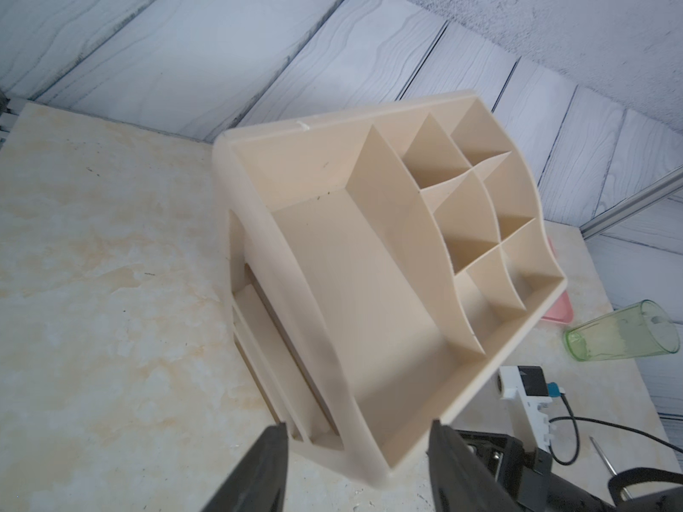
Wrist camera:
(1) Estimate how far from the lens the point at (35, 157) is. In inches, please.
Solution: I'd say 15 in.
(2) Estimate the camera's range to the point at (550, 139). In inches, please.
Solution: It's 21 in away.
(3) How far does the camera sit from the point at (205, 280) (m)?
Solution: The point at (205, 280) sits about 0.38 m away.
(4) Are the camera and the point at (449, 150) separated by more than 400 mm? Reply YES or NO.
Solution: NO
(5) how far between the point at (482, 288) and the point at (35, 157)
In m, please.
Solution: About 0.53 m, straight-line.
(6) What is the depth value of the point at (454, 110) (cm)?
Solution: I'd estimate 21 cm.
